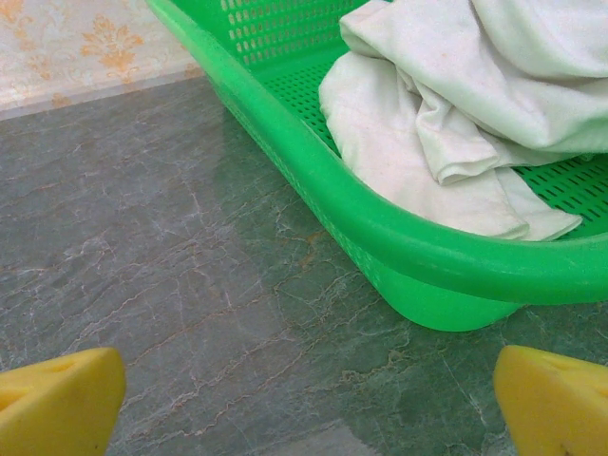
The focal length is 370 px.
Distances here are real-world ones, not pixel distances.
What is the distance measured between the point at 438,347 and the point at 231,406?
0.314 ft

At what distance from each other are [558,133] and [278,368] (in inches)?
7.54

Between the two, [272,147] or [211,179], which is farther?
[211,179]

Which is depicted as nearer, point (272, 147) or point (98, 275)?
point (272, 147)

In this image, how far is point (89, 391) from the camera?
0.081 meters

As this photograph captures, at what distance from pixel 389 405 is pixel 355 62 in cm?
24.3

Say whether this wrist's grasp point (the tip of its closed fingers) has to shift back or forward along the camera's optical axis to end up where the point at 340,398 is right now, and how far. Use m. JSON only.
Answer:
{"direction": "forward", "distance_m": 0.064}

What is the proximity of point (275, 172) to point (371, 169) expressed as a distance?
0.230ft

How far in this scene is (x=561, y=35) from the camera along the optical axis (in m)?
0.205

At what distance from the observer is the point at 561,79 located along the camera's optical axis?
0.206m

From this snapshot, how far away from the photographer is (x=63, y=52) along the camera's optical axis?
364mm

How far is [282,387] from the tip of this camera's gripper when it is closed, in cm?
7.9

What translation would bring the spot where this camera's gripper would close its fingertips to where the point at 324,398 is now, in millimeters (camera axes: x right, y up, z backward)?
(7, -39, -64)

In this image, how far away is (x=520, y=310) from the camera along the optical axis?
178mm

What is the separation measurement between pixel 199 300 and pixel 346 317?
0.078m

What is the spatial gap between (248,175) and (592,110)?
0.205m

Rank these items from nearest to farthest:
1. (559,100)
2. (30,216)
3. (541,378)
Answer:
(541,378) → (559,100) → (30,216)

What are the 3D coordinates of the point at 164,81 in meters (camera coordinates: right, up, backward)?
(-0.150, 0.151, -0.388)

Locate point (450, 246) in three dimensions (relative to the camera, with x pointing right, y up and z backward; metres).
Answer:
(0.032, -0.005, -0.083)

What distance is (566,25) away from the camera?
0.209 metres

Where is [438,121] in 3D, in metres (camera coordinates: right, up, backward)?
(0.085, 0.068, -0.241)

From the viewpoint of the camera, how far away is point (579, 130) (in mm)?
197

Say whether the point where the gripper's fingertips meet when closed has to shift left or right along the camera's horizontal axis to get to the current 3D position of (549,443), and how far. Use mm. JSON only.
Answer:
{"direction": "right", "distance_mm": 49}

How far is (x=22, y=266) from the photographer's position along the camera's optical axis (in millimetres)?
224

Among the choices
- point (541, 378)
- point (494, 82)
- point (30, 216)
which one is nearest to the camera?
point (541, 378)

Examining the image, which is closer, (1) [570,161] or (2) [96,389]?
(2) [96,389]

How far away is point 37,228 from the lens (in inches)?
9.71
